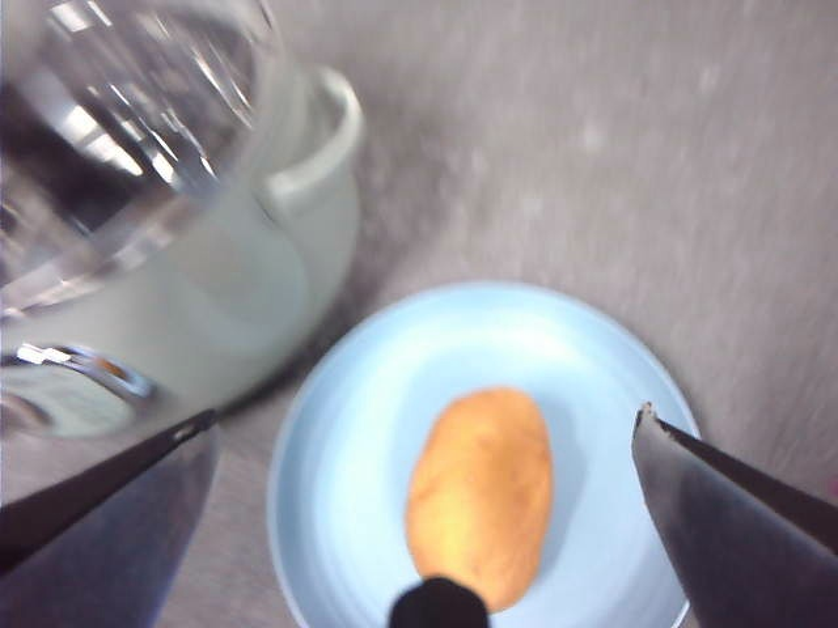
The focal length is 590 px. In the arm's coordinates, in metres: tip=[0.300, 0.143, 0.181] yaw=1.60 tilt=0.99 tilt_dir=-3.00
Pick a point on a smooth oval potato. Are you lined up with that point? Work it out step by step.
Smooth oval potato: at (481, 484)
Spot straight below the gripper: (475, 549)
Gap right in the picture: about 0.004 m
Gap up in the picture: about 0.023 m
Picture right, in the arm's axes = (cos(yaw), sin(yaw)) = (cos(1.60), sin(1.60)) = (-0.029, 1.000)
Picture up, in the arm's axes = (-sin(yaw), cos(yaw)) = (-1.000, -0.029)
Move = gap right * picture right + gap up * picture up = 0.004 * (-0.029, 1.000) + 0.023 * (-1.000, -0.029) = (-0.023, 0.003) m
Goal = tip + move = (0.300, 0.143) + (-0.023, 0.003) = (0.277, 0.146) m
Length of the move = sqrt((-0.023)^2 + 0.003^2) = 0.023 m
Lined up (within 0.02 m)? 0.023 >= 0.02, so no
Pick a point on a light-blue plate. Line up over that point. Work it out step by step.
Light-blue plate: at (350, 441)
Spot straight below the gripper: (475, 549)
Gap right in the picture: about -0.069 m
Gap up in the picture: about 0.068 m
Picture right, in the arm's axes = (cos(yaw), sin(yaw)) = (cos(1.60), sin(1.60)) = (-0.029, 1.000)
Picture up, in the arm's axes = (-sin(yaw), cos(yaw)) = (-1.000, -0.029)
Move = gap right * picture right + gap up * picture up = -0.069 * (-0.029, 1.000) + 0.068 * (-1.000, -0.029) = (-0.066, -0.071) m
Goal = tip + move = (0.300, 0.143) + (-0.066, -0.071) = (0.234, 0.072) m
Length of the move = sqrt((-0.066)^2 + (-0.071)^2) = 0.097 m
Lined up before moving (within 0.02 m)? 0.097 >= 0.02, so no
